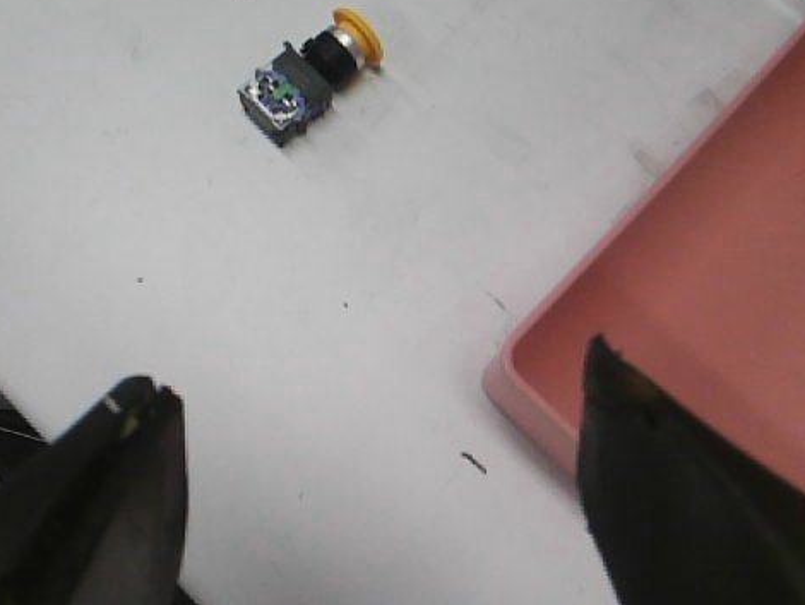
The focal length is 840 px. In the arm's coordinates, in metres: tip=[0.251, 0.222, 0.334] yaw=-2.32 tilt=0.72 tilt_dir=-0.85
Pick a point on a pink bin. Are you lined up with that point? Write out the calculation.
Pink bin: pixel (752, 285)
Where the gripper would land if lowered straight down: (328, 494)
Error right in the image ≈ 0.224 m
Error up in the image ≈ 0.102 m
Image right, in the arm's axes = (cos(yaw), sin(yaw)) = (cos(-2.32), sin(-2.32)) = (-0.681, -0.732)
Image up, in the arm's axes = (-sin(yaw), cos(yaw)) = (0.732, -0.681)
Move = error right · image right + error up · image up = 0.224 · (-0.681, -0.732) + 0.102 · (0.732, -0.681) = (-0.078, -0.233) m
Target = tip + move = (0.251, 0.222) + (-0.078, -0.233) = (0.173, -0.011) m
Distance to move = √((-0.078)² + (-0.233)²) = 0.246 m
Lined up (within 0.02 m)? 0.246 ≥ 0.02, so no
